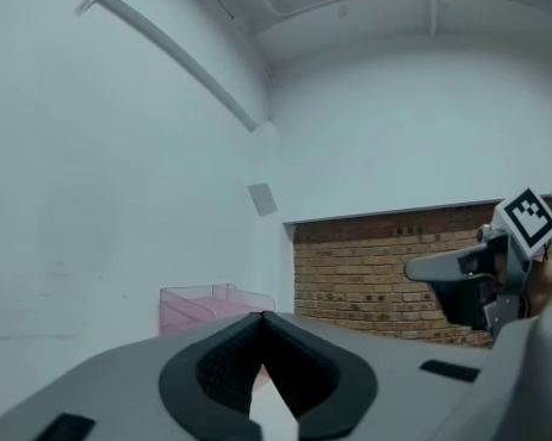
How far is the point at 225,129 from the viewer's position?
3.229ft

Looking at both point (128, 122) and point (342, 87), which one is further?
point (342, 87)

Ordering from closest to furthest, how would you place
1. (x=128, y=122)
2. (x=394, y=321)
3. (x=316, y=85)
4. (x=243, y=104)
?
(x=128, y=122)
(x=394, y=321)
(x=243, y=104)
(x=316, y=85)

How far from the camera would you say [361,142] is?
3.459ft

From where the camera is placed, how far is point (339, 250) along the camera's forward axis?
3.736 feet

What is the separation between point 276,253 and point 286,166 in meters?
0.611

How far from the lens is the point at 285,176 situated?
123.5cm

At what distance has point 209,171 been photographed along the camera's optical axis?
0.833m

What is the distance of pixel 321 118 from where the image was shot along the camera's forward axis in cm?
121.0

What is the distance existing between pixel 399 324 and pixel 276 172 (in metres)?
1.235

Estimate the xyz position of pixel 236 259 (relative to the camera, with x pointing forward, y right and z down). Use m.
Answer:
(0.941, -0.212, 0.210)

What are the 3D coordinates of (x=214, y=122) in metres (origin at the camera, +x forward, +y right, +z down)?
(0.892, -0.332, -0.547)

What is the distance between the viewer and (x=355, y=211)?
0.999 meters

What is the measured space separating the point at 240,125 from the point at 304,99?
1.992ft

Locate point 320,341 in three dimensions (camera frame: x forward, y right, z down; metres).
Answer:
(0.073, 0.021, 0.056)

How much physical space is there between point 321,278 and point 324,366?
1.166 m

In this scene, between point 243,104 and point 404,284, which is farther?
point 243,104

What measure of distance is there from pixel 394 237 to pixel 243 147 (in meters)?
1.111

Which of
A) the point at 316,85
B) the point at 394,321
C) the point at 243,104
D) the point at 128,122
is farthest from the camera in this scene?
the point at 316,85

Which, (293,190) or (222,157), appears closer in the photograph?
(222,157)

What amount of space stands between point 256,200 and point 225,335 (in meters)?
1.108

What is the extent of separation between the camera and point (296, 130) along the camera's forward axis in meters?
1.278

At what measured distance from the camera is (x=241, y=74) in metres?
1.075
